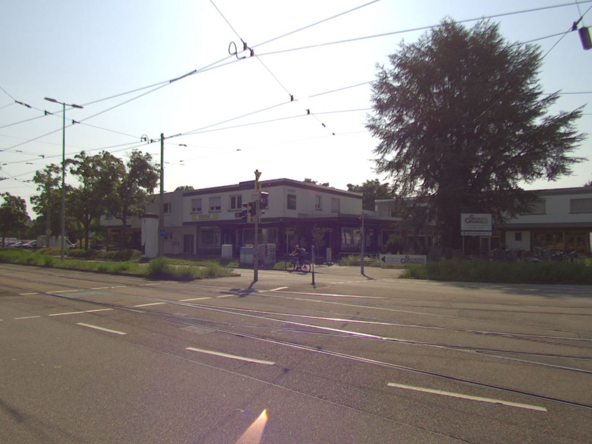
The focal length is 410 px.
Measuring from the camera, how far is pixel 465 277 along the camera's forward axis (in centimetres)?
2144

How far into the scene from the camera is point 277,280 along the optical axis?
62.3 ft

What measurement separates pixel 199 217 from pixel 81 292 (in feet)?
96.4

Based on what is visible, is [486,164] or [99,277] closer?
[99,277]

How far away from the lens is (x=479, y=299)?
12530mm

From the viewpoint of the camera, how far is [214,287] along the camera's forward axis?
1497cm

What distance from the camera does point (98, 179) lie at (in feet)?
147

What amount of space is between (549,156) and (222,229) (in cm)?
2846

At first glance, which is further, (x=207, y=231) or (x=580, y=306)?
(x=207, y=231)

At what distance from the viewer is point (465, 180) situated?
3381 cm

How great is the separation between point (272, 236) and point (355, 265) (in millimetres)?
18097

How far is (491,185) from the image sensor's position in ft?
106

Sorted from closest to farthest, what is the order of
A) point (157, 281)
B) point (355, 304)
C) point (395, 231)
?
1. point (355, 304)
2. point (157, 281)
3. point (395, 231)

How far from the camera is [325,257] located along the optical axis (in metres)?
36.4

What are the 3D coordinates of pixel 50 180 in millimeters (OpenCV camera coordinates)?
(-27743, -4570, 44603)

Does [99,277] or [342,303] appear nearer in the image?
[342,303]

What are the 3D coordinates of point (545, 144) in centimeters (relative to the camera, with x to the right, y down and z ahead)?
(1815, -551, 3214)

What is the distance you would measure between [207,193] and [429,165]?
21755 mm

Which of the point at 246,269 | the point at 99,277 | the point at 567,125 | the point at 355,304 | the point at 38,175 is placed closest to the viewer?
the point at 355,304

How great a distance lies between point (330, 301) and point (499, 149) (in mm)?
27882

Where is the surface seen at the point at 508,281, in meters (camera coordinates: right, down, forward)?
(10.15, 2.82, 20.83)

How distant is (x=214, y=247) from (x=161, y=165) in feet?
38.1

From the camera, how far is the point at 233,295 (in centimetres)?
1265
